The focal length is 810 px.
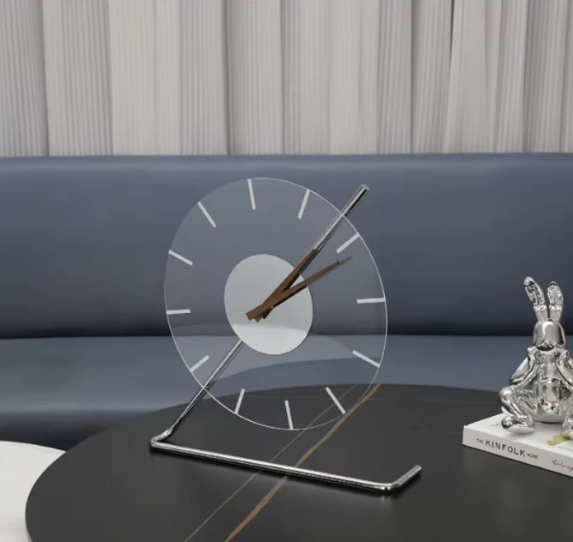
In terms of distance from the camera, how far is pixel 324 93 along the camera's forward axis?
2287 mm

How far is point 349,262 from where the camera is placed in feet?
3.26

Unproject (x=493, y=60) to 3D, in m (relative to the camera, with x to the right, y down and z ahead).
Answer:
(0.58, -0.59, 2.26)

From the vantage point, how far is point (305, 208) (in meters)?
1.01

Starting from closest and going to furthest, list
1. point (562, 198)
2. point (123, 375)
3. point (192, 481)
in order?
point (192, 481) < point (123, 375) < point (562, 198)

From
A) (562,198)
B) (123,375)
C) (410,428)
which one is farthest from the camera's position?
(562,198)

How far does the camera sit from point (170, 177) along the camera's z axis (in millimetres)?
2123

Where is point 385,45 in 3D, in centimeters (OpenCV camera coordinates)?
(28, -63, 225)

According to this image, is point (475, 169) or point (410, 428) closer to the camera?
point (410, 428)

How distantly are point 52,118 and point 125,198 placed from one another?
386 millimetres

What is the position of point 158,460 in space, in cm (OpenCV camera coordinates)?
(-17, 24, 104)

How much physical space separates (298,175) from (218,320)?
1.13m

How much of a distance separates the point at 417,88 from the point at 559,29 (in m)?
0.42

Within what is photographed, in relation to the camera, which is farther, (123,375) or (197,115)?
(197,115)

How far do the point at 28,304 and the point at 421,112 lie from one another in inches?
47.3

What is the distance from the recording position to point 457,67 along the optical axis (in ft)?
7.30

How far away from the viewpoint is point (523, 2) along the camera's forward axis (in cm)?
221

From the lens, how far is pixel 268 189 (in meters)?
1.02

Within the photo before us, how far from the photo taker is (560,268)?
2.11 metres

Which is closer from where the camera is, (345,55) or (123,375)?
(123,375)

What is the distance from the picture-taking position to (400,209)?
212 cm

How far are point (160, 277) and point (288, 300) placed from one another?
117 cm

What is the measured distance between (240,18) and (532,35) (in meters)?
0.83
